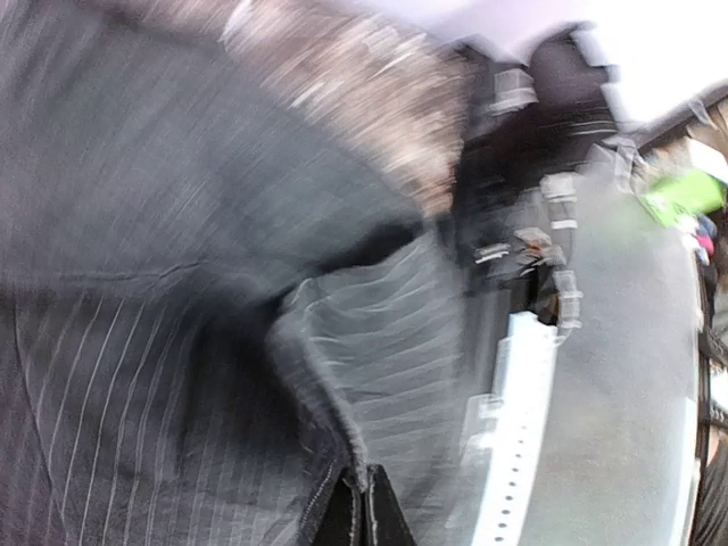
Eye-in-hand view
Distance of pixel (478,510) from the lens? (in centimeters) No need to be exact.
Around 23 centimeters.
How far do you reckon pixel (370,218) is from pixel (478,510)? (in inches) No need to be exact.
Around 8 inches.
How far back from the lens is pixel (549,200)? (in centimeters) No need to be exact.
Around 36 centimeters.
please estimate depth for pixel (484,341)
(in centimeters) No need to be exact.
Around 28 centimeters.
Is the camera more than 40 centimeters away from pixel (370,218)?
No.
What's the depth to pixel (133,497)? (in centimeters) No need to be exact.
Around 15 centimeters.
